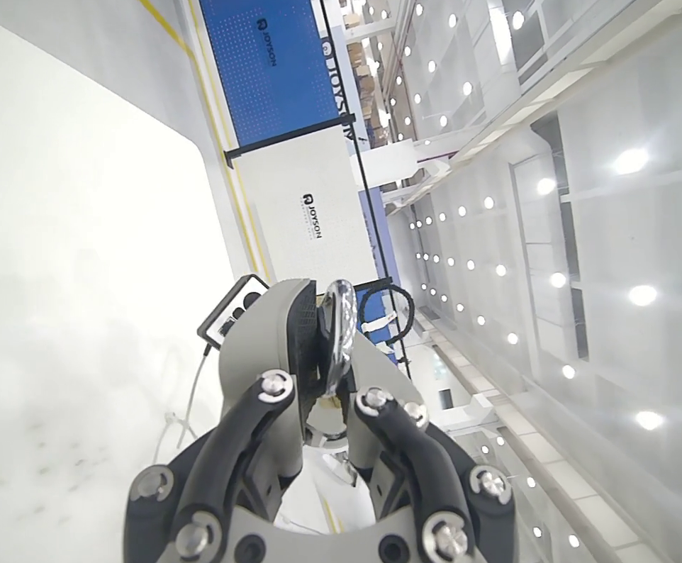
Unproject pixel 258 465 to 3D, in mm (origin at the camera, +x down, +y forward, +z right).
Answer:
(46, 79, -21)

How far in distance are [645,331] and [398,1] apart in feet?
20.712

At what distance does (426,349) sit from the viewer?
736.7 centimetres

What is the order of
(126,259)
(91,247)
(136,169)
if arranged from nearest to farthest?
(91,247) < (126,259) < (136,169)

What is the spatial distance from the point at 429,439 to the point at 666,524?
18.722 ft

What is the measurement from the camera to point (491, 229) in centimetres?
607.6

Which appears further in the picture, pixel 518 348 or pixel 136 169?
pixel 518 348

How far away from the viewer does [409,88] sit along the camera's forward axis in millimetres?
6979

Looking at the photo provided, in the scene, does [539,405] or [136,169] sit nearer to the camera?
[136,169]

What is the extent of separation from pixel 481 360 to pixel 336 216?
17.978ft

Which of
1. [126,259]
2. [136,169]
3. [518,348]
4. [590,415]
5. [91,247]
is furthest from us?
[518,348]

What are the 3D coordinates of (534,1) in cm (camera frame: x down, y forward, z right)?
(-324.4, 403.8, 223.9)

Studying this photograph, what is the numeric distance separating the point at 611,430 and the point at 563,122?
3.982 m

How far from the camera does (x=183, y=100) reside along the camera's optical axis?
2090 mm

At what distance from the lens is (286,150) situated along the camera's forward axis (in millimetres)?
2706

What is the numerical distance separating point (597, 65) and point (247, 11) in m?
3.714

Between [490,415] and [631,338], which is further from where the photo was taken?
[490,415]

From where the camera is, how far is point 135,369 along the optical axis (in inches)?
12.71

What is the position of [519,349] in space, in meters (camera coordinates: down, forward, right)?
(1.183, 5.904, 3.134)

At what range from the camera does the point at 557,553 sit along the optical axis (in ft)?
13.985

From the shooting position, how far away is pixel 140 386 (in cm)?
32.5

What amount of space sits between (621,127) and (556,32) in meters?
1.308

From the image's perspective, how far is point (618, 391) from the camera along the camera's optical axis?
4043mm
